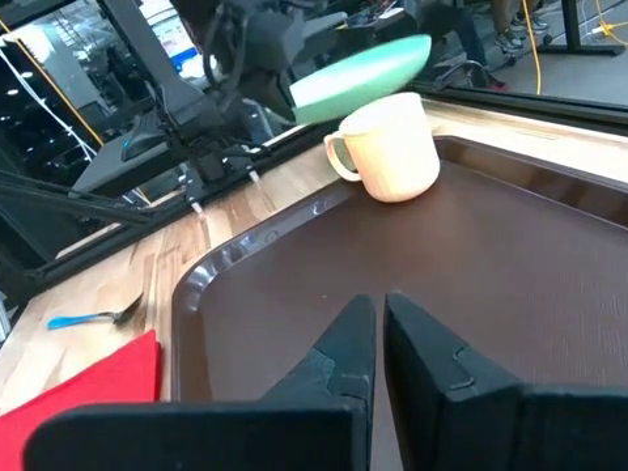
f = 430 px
### Which object has the greater depth, the spot at pixel (15, 87) or the spot at pixel (346, 361)?
The spot at pixel (15, 87)

### Which object has the greater depth, the spot at pixel (281, 87) or the spot at pixel (190, 94)?
The spot at pixel (190, 94)

### Which object has the greater depth, the spot at pixel (401, 329) or the spot at pixel (192, 96)?
The spot at pixel (192, 96)

### What is the depth value of the spot at pixel (182, 58)? Measure in millimetres.
1192 millimetres

